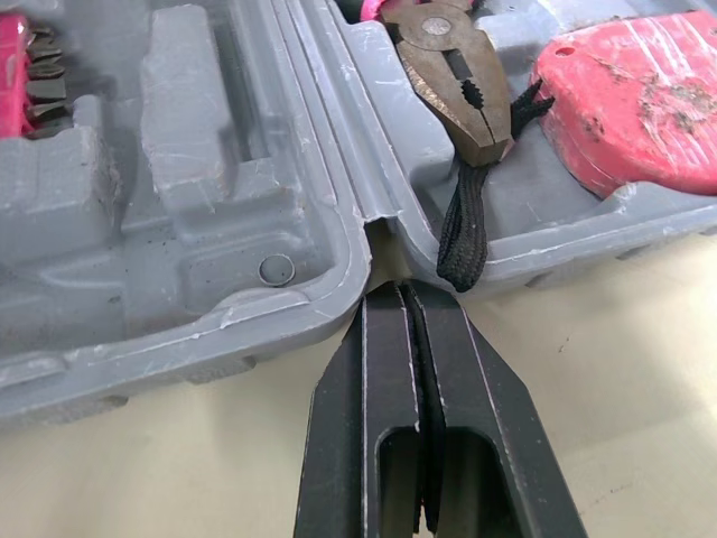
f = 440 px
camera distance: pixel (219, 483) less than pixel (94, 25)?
Yes
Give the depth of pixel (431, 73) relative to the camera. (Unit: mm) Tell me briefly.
About 114 millimeters.
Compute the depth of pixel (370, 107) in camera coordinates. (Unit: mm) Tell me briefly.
Pixel (370, 107) sits about 102 millimeters away.
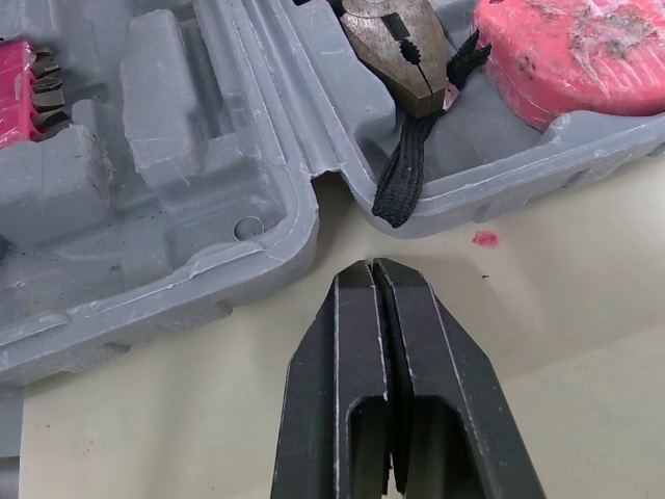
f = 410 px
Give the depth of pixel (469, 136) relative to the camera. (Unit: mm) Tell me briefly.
About 113 millimeters.
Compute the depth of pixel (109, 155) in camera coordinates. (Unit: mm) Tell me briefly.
Pixel (109, 155) sits about 118 millimeters away.
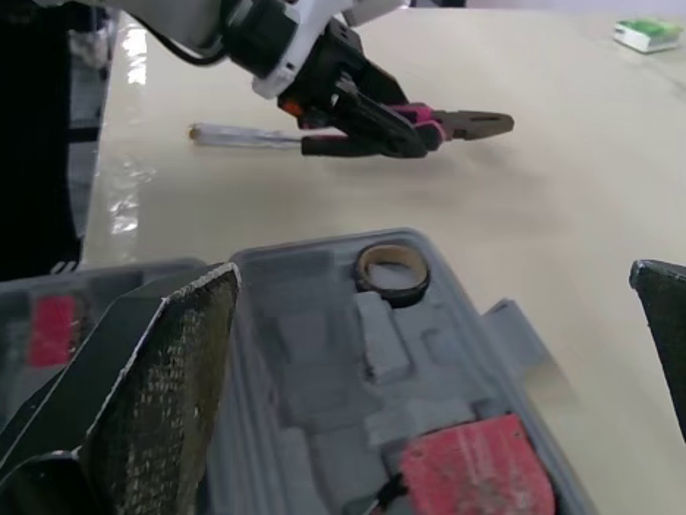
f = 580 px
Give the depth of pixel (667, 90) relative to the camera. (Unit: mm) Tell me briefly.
About 639 millimeters.
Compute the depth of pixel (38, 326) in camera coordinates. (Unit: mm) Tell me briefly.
Pixel (38, 326) sits about 277 millimeters away.
